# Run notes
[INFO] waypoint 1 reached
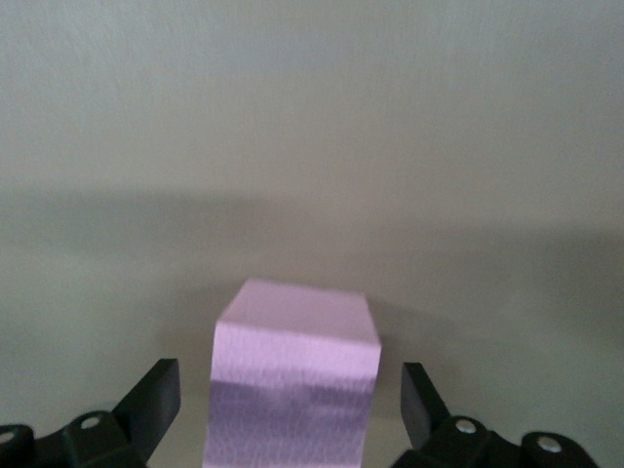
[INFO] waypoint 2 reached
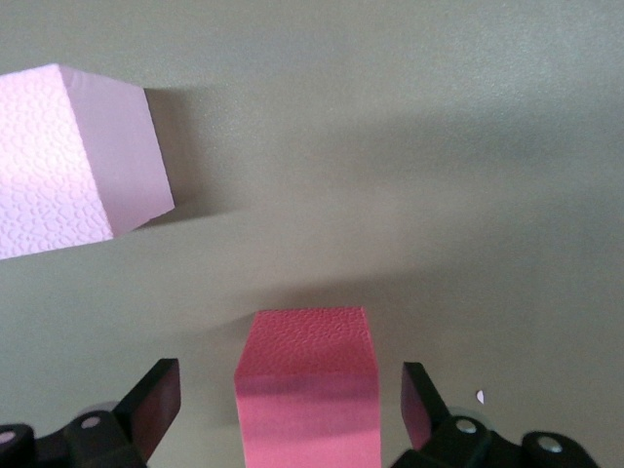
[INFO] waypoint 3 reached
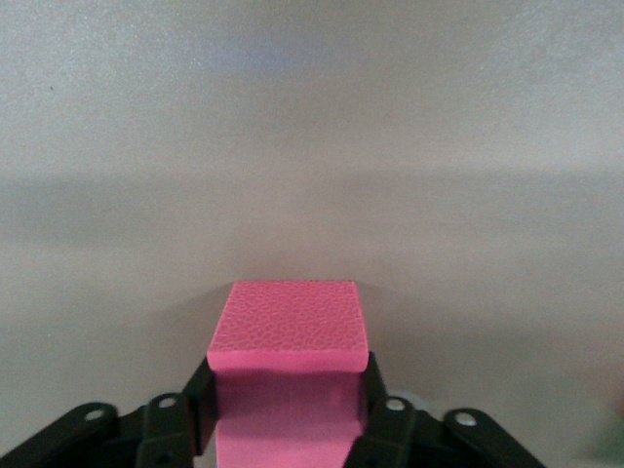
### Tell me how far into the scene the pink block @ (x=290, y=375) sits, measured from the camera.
around 131 millimeters

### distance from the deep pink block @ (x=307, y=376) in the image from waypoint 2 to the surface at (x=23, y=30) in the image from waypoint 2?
around 201 millimeters

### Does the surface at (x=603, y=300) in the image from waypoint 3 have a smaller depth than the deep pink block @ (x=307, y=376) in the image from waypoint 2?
no

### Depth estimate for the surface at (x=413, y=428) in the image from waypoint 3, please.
around 105 millimeters

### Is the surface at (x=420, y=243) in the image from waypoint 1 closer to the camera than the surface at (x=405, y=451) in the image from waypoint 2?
no

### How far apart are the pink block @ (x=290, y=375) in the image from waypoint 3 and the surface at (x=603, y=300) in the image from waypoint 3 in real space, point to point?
around 167 millimeters

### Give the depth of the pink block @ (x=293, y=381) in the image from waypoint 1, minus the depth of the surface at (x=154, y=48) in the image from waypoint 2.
-45 millimeters

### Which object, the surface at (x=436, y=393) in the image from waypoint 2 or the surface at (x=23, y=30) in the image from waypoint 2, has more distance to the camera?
the surface at (x=23, y=30) in the image from waypoint 2

